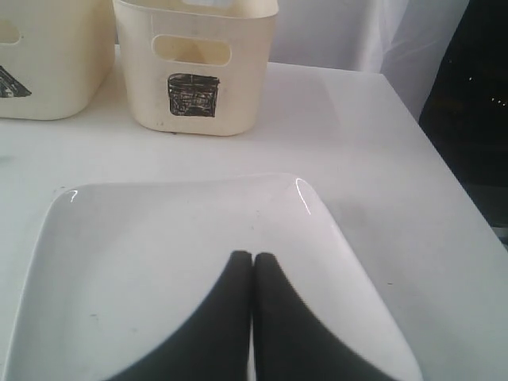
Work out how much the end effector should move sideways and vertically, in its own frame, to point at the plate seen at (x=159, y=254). The sideways and vertical offset from the gripper's axis to the plate seen at (x=159, y=254) is 7.8 cm to the left and 10.9 cm down.
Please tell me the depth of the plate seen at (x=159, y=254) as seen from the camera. Looks like 33.7 cm.
